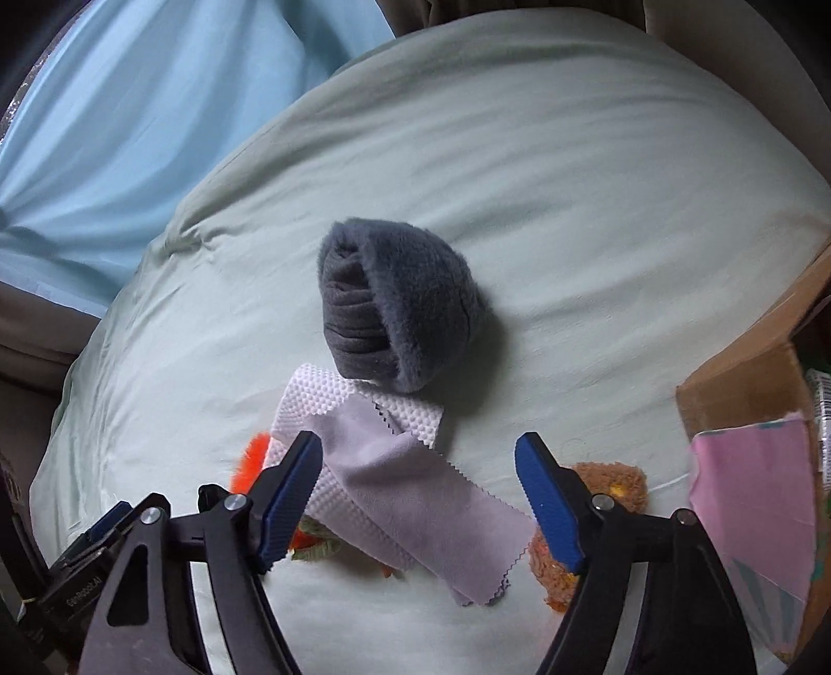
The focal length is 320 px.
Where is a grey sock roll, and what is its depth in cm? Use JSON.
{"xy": [402, 303], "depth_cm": 14.4}
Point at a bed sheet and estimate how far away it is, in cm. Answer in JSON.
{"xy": [627, 214], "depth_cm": 16.5}
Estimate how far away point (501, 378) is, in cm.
17.2
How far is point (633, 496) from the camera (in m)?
0.101
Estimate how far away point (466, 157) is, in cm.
22.0
